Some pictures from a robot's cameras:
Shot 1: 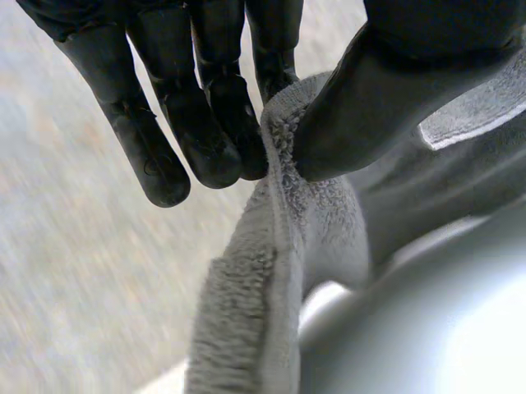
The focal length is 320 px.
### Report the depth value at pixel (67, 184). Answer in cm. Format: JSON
{"value_cm": 50.8}

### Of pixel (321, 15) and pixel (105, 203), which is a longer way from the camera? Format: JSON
{"value": "pixel (321, 15)"}

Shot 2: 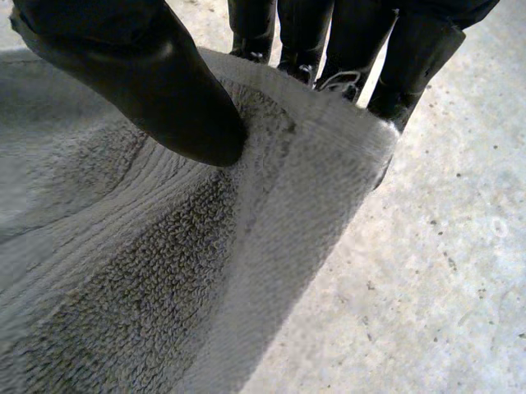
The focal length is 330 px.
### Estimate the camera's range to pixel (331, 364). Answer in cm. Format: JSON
{"value_cm": 49.6}

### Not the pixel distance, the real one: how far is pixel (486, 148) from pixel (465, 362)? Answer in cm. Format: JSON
{"value_cm": 47.9}

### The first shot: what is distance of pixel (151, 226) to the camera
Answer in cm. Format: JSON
{"value_cm": 53.7}

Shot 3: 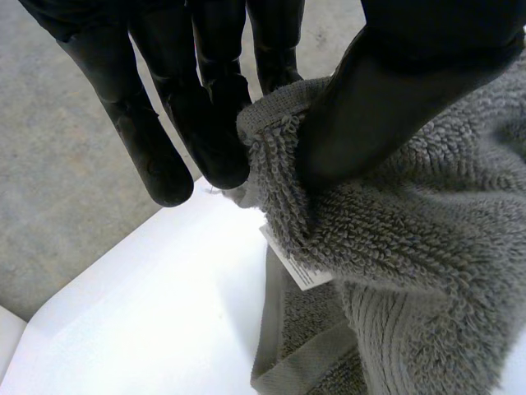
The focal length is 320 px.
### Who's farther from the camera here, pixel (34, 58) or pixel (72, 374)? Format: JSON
{"value": "pixel (34, 58)"}

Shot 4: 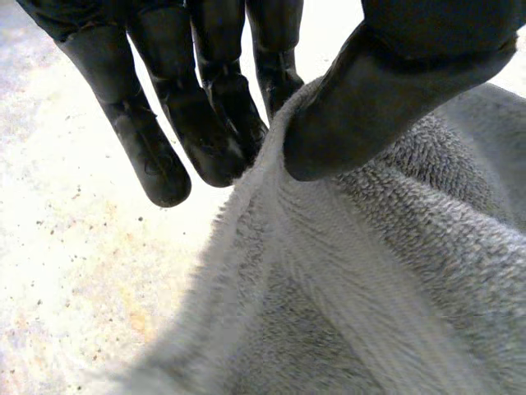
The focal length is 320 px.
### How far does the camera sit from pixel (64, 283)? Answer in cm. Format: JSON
{"value_cm": 52.6}

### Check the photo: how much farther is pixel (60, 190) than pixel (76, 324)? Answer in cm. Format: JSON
{"value_cm": 13.0}

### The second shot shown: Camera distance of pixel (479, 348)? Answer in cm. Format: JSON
{"value_cm": 55.5}

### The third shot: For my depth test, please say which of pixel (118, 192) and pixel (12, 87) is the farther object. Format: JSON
{"value": "pixel (118, 192)"}

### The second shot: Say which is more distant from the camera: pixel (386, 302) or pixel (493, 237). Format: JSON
{"value": "pixel (493, 237)"}

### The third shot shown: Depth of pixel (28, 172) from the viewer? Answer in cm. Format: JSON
{"value_cm": 52.8}

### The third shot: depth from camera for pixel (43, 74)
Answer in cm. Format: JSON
{"value_cm": 50.0}

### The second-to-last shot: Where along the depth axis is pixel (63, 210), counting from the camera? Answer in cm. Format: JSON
{"value_cm": 56.3}

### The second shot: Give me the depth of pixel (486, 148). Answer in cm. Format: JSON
{"value_cm": 74.7}

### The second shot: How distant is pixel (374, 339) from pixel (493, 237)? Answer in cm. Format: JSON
{"value_cm": 34.9}

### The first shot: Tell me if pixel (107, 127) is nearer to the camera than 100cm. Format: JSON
{"value": true}

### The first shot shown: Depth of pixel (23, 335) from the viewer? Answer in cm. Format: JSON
{"value_cm": 47.8}

